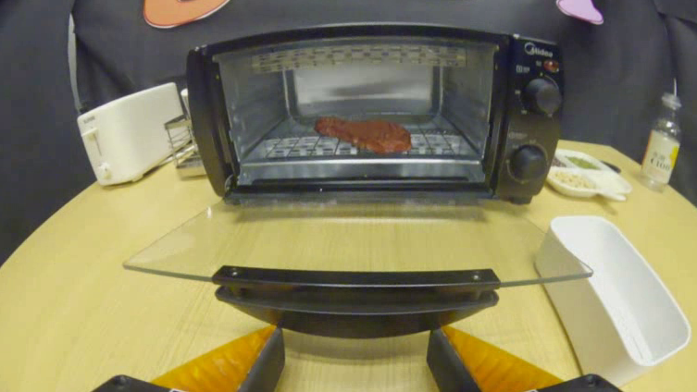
Prompt: i need the depth for the small dish at (588, 176)
Response: Approx. 32.3 cm

Prompt: The small dish at (588, 176) and the white toaster at (130, 132): distance?
Response: Approx. 71.2 cm

Prompt: Compute the depth difference, point (269, 99) minus point (483, 169).
Response: Approx. 9.9 cm

Prompt: The dark door handle at (356, 294) from point (469, 120), distance?
Response: Approx. 26.9 cm

